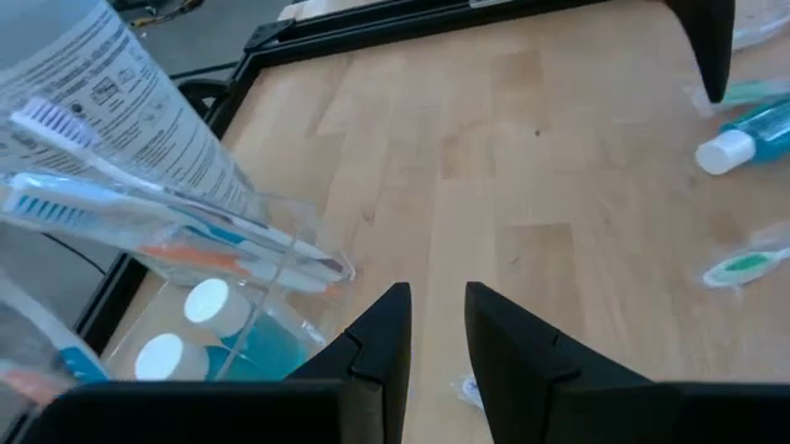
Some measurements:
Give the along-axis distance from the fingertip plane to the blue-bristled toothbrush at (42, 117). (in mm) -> About 90 millimeters along the axis.
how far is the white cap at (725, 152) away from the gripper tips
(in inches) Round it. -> About 10 inches straight-line.
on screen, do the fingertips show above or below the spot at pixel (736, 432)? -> In the frame, the fingertips are above the spot at pixel (736, 432).
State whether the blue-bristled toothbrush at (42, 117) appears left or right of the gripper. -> Left!
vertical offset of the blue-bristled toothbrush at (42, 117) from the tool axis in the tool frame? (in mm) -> It's 40 millimeters up.
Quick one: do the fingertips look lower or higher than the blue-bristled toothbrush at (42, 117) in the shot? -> In the shot, the fingertips appear lower than the blue-bristled toothbrush at (42, 117).
